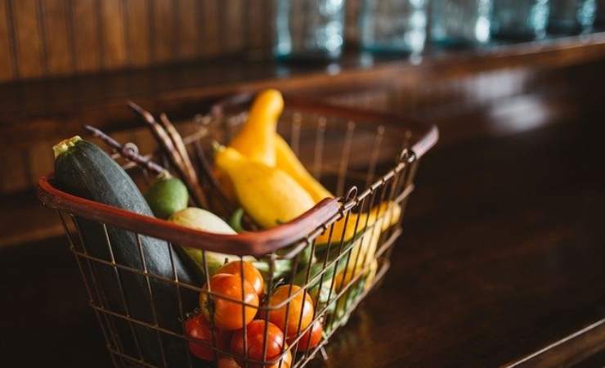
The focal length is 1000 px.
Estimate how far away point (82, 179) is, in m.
0.949
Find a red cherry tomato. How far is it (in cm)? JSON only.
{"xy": [229, 307], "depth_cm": 89.8}
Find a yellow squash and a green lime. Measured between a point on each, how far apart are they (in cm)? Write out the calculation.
Yellow squash: pixel (263, 189), depth ≈ 115.5 cm
Green lime: pixel (167, 196), depth ≈ 107.0 cm
Offset in the image plane ≈ 10.0 cm
Depth offset = 115.5 − 107.0 = 8.5 cm
Total distance = √(offset in the image plane² + depth offset²) = √(10.0² + 8.5²) = 13.1 cm
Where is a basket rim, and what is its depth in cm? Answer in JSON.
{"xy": [247, 237], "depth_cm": 83.6}
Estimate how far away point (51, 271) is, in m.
1.291
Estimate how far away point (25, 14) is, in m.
1.421
